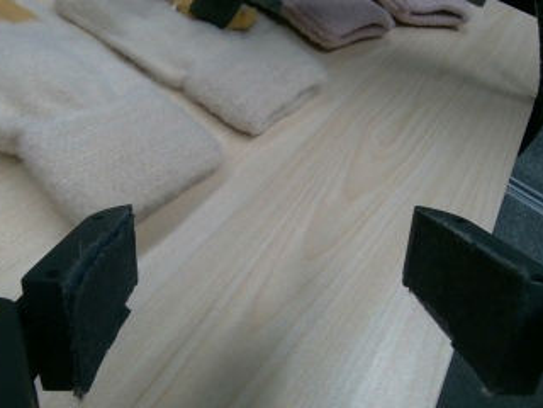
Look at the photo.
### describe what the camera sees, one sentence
Two black gripper jaws are open over a pale wood-grain table, with fuzzy cream and mauve knitted items lying toward the back.

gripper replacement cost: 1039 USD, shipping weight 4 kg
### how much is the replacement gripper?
The replacement gripper costs 1039 USD.

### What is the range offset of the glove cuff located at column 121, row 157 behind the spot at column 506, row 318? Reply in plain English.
By about 8.2 cm.

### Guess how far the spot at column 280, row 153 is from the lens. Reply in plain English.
About 19.3 cm.

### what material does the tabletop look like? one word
Wood

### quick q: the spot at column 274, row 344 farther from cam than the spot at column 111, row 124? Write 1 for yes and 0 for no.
0

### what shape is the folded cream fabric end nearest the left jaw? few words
Flat rounded rectangle

